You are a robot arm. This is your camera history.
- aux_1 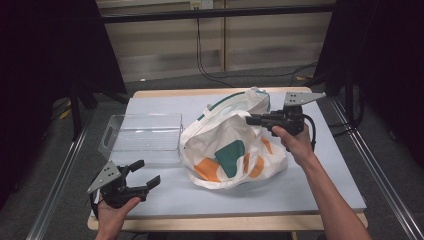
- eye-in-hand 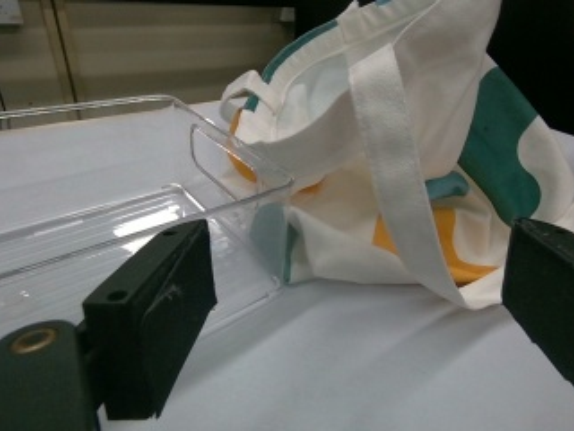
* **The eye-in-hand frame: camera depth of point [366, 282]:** 0.8 feet
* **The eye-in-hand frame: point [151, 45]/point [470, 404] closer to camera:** point [470, 404]
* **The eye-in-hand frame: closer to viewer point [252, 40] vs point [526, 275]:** point [526, 275]
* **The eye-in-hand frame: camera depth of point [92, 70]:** 4.1 feet
